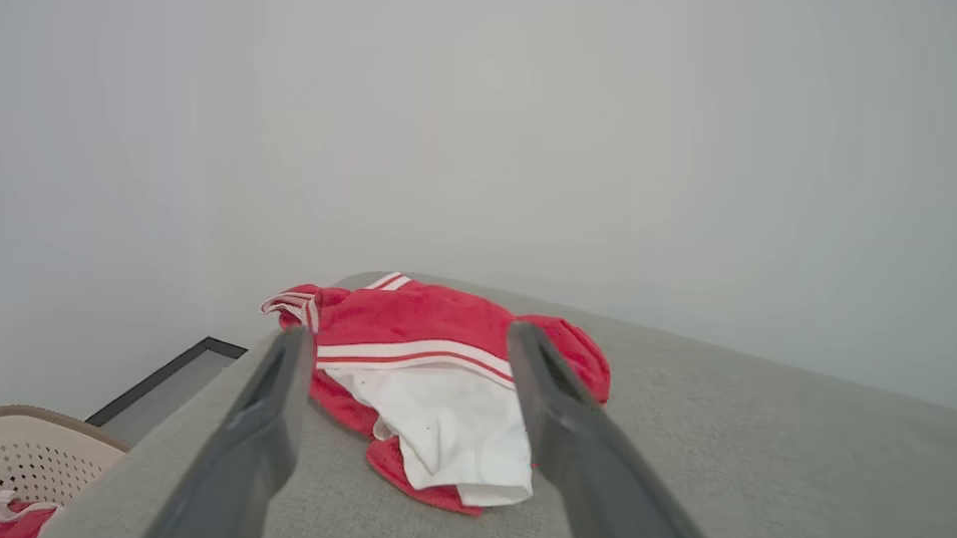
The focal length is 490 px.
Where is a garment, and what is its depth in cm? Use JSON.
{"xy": [411, 380], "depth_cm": 29.1}
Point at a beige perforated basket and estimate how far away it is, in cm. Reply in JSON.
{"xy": [19, 448], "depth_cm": 59.2}
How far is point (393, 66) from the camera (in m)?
0.641
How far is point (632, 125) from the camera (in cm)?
58.1
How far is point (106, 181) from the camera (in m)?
0.668
